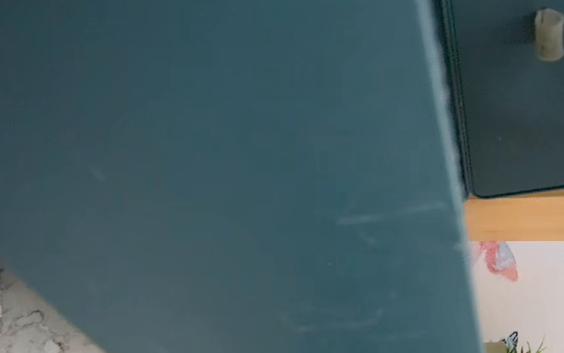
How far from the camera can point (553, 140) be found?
21.0cm

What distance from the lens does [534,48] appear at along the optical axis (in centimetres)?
18.3

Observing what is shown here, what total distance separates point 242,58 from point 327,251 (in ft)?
0.078

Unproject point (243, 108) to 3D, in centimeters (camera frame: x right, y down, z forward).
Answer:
(-0.3, -0.6, 4.4)

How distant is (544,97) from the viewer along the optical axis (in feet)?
0.645

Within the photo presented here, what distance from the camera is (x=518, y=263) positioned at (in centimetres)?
62.7

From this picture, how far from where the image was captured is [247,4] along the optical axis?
3.9 cm

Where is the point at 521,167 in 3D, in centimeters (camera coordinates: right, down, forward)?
(12.7, -0.4, 22.3)

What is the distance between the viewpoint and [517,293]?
612mm

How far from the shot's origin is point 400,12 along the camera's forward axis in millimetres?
37

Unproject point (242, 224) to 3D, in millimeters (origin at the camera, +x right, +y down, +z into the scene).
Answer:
(-4, 6, 53)

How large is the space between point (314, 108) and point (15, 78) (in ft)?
0.097

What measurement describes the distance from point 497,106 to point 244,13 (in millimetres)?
195

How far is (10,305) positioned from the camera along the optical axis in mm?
154

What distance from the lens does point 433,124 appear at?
40 millimetres

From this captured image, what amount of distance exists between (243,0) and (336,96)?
1.1 centimetres
